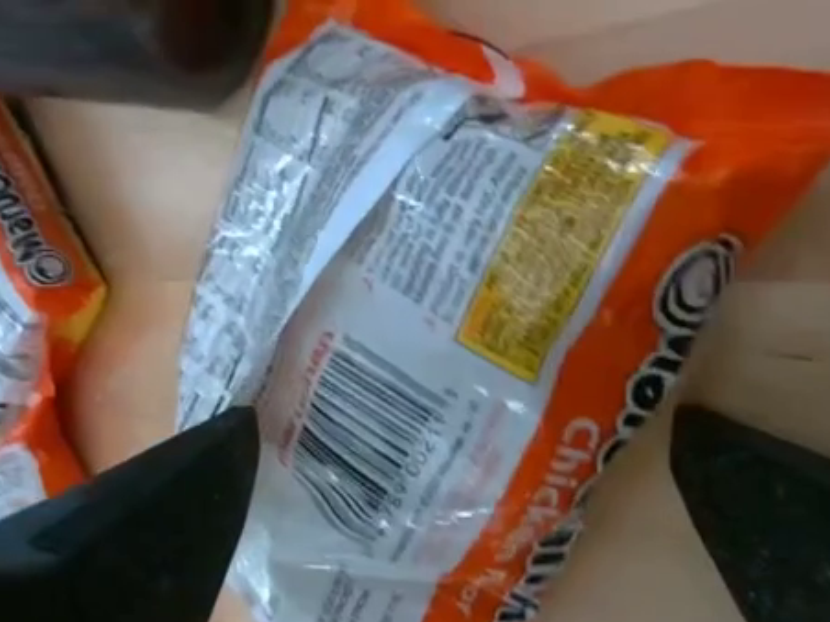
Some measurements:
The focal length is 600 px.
### Please give the three-axis offset from the jaws to the orange chicken-flavour packet @ [476, 312].
0.3 cm left, then 2.6 cm up, then 1.1 cm back

